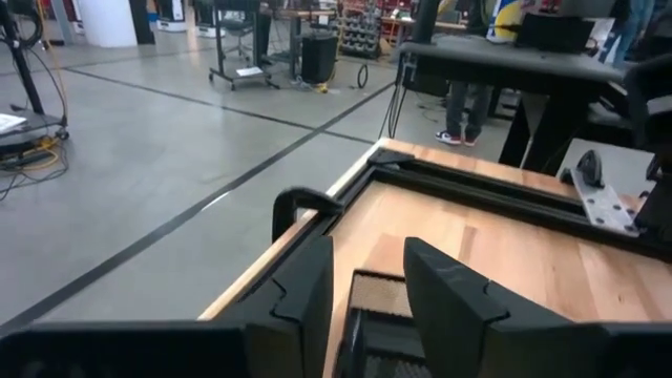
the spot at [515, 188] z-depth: 0.48 m
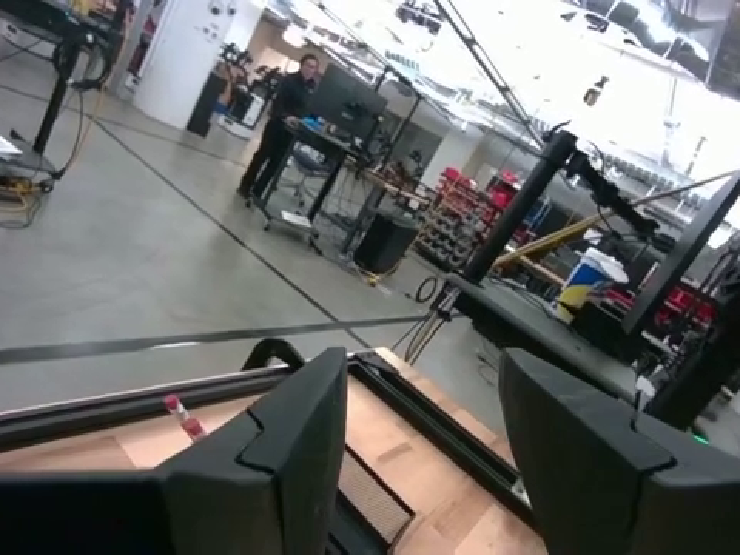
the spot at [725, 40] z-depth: 3.13 m
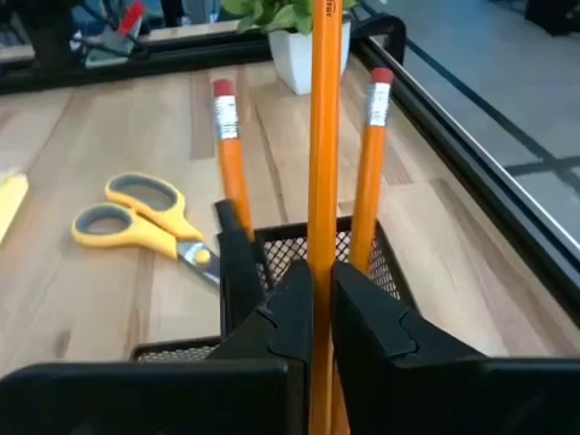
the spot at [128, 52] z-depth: 0.48 m
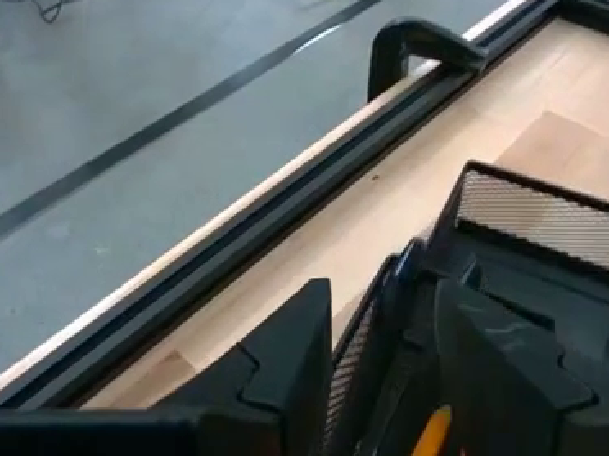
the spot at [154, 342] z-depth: 0.25 m
